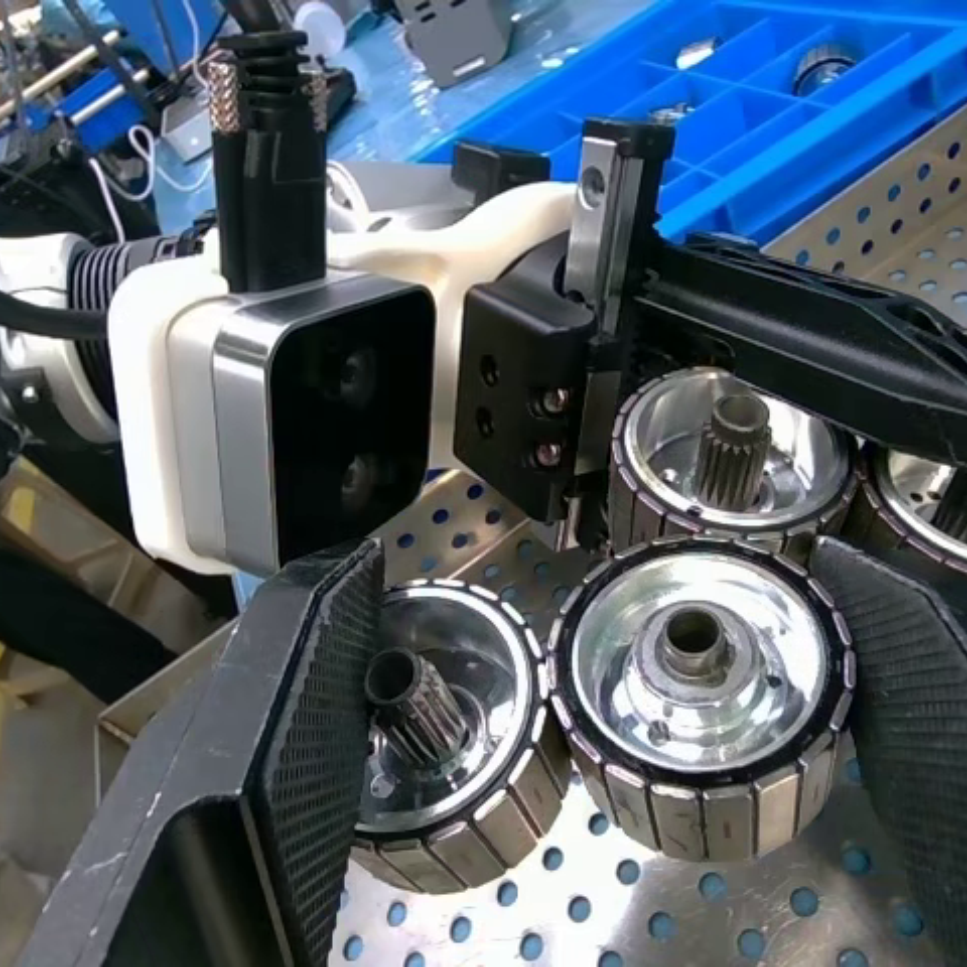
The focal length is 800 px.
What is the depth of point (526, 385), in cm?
12.8
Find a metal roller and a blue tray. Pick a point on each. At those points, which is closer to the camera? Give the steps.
Metal roller: pixel (704, 669), depth ≈ 8.9 cm
Blue tray: pixel (931, 65), depth ≈ 26.8 cm
Comparison: 8.9 < 26.8
Answer: metal roller
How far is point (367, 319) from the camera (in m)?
0.108
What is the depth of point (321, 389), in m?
0.103
